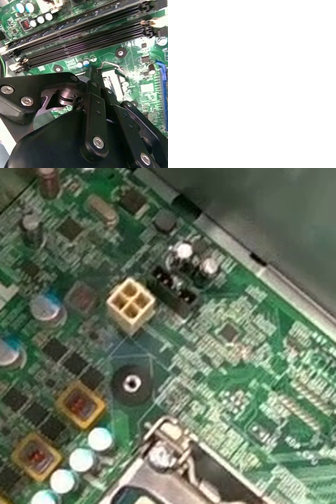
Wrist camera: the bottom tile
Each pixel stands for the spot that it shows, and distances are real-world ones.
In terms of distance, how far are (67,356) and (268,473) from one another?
0.07m

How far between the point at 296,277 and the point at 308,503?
6.8 cm

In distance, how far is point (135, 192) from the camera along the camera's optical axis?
0.623ft

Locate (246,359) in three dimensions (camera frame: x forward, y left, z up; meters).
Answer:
(0.182, -0.023, -0.007)

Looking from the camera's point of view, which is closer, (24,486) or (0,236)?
(24,486)

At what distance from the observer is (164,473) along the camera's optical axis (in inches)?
6.58

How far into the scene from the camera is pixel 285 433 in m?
0.18

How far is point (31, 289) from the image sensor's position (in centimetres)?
18.2

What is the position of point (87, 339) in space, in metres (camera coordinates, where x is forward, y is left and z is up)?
(0.179, 0.023, -0.001)

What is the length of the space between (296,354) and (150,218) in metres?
0.06

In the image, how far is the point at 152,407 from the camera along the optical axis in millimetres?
175

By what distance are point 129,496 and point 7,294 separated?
6.8cm

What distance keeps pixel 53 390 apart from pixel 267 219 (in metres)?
0.08

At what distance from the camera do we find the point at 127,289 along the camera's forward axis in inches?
6.83

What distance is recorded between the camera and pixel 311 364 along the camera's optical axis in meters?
0.18

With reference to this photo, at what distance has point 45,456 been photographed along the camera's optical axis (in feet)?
0.53

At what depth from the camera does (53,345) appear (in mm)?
177

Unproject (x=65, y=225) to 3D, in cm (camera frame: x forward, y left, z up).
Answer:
(18.7, 3.0, 3.2)

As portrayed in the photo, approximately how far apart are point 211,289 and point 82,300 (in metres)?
0.04
